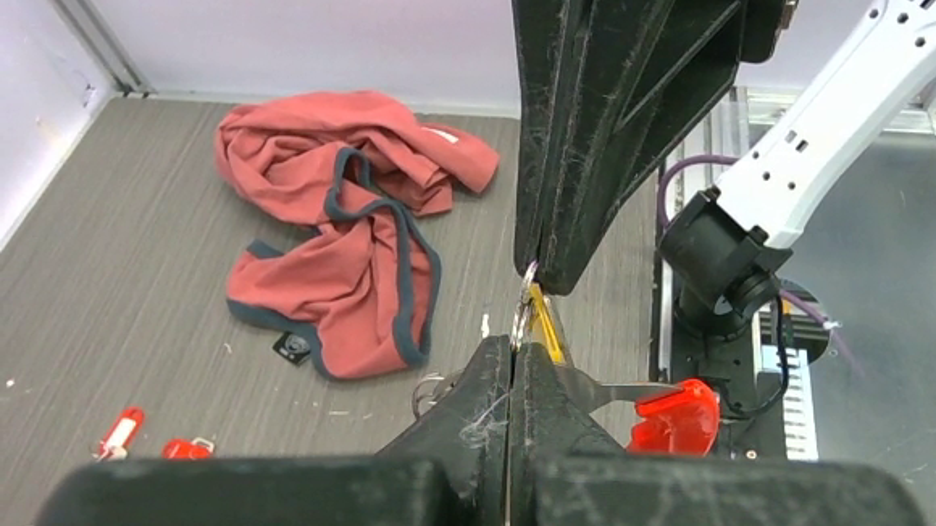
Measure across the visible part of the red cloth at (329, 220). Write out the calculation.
Actual span ~ 26.4 cm
Edge pixels: (289, 330), (377, 94)
Span in pixels = sqrt((377 - 289)**2 + (330 - 94)**2) = 252 px
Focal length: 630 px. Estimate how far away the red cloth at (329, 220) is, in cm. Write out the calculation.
Depth = focal length * actual span / span in pixels = 630 * 26.4 / 252 = 66.0 cm
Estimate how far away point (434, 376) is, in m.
0.554
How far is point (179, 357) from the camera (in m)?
0.595
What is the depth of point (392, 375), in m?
0.570
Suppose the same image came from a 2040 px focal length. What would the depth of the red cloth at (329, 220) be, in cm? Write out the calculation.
Depth = focal length * actual span / span in pixels = 2040 * 26.4 / 252 = 213.7 cm
